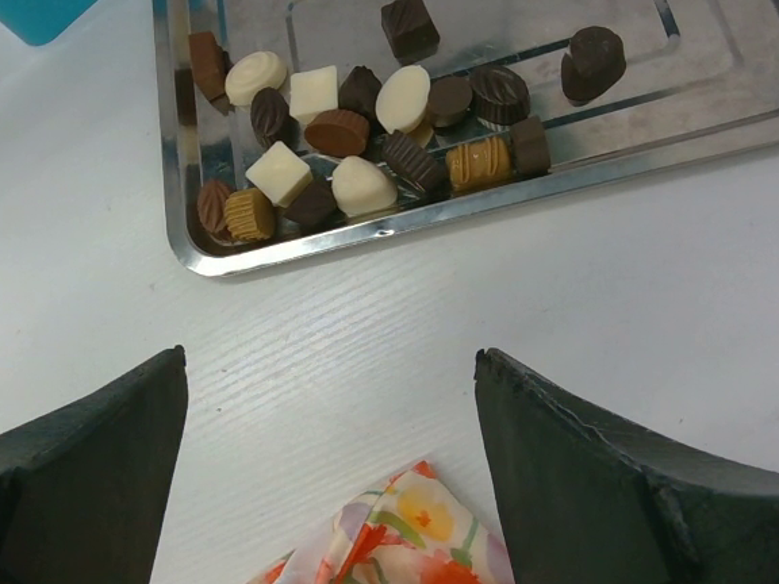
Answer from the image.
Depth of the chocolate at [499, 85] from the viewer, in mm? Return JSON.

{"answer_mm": 297}

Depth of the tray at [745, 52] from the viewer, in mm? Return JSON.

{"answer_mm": 282}

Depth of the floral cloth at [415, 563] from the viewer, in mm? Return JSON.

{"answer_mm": 253}

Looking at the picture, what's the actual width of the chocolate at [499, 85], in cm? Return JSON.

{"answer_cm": 2.7}

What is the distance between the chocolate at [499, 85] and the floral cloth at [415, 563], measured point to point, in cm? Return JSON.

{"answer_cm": 23.2}

